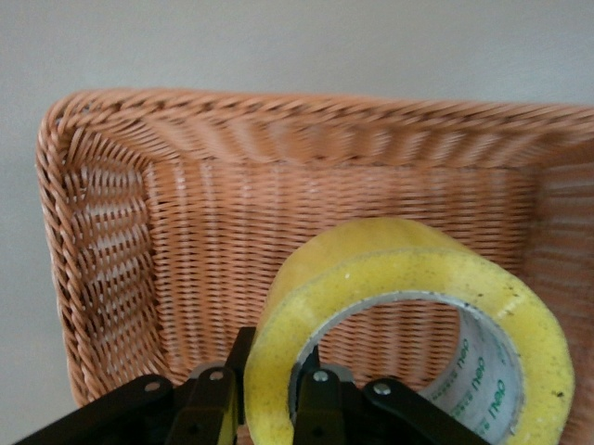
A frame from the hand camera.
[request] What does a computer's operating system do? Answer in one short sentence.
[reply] It manages the computer's hardware and lets other programs run.
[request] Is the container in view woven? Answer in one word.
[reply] Yes
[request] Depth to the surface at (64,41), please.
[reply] 23.8 cm
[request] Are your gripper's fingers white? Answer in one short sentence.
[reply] No, they are black.
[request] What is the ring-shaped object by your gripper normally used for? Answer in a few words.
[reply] Sealing boxes and packages
